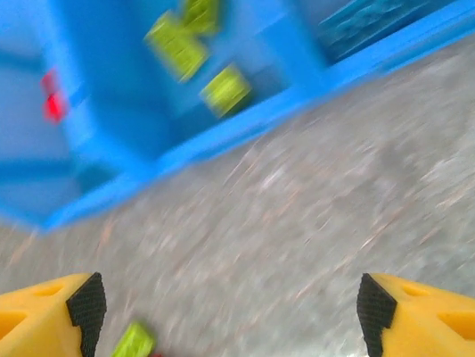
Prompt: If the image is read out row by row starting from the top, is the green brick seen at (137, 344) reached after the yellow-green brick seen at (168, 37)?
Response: yes

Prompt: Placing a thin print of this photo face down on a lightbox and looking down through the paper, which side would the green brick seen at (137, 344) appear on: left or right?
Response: right

